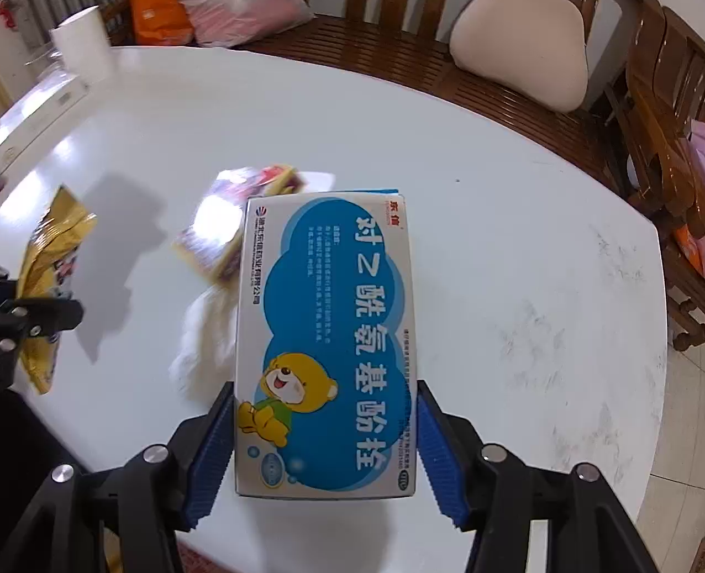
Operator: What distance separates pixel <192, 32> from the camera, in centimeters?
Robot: Roughly 71.5 cm
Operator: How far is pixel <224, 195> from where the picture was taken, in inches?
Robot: Roughly 8.2 in
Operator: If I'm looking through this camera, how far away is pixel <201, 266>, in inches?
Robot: Roughly 7.5 in
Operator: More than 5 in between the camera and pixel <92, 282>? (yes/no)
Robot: Yes
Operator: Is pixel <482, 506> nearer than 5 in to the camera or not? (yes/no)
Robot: Yes
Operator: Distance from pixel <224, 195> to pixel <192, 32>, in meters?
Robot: Roughly 0.943 m
